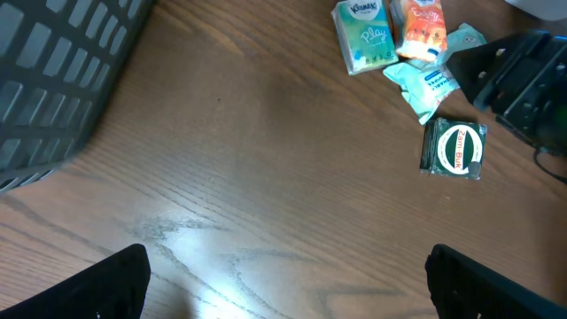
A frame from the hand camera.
* **Distance (the dark green packet @ (454,140), the green Kleenex pack @ (359,14)):** 0.174 m
* **the dark green packet @ (454,140) grasp width:** 0.066 m
* **range to the green Kleenex pack @ (359,14):** 0.299 m
